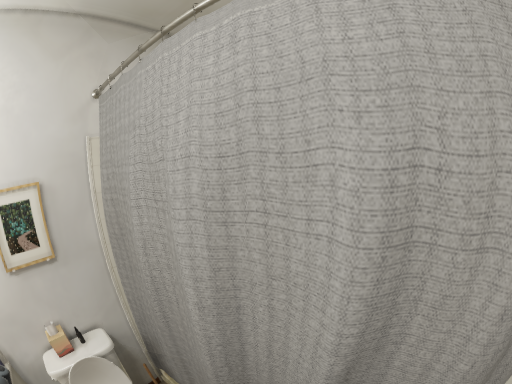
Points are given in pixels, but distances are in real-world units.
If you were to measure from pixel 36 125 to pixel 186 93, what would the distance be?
0.931m

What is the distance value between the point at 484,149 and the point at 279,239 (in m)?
0.422

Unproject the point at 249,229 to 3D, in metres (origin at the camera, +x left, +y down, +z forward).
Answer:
(0.015, 0.084, 0.485)

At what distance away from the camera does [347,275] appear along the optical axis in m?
0.329

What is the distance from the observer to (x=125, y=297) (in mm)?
1118

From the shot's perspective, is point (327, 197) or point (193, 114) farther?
point (193, 114)

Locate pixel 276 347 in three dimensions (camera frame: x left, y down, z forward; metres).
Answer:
(-0.059, 0.444, 0.515)

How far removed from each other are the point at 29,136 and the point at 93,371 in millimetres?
1243

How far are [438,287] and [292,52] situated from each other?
1.674 feet

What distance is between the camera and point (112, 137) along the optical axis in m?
0.815

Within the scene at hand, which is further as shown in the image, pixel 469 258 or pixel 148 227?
pixel 148 227

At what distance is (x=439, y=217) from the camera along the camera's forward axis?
0.867ft

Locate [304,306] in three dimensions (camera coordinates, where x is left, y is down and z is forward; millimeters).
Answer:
(-106, 251, 426)

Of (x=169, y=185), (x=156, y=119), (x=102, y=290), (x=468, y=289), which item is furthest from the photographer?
(x=102, y=290)

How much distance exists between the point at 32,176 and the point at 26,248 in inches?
14.13

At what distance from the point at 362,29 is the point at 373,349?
628 mm

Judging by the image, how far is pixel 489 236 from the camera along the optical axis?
20.4 centimetres

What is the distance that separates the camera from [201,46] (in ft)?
1.486

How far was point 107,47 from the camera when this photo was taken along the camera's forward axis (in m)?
0.905

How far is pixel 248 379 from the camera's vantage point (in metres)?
0.606

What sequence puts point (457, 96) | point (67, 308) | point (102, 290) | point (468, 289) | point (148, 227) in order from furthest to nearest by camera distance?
point (102, 290) → point (67, 308) → point (148, 227) → point (468, 289) → point (457, 96)

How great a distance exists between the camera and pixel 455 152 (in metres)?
0.230

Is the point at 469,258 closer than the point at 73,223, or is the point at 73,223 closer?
the point at 469,258
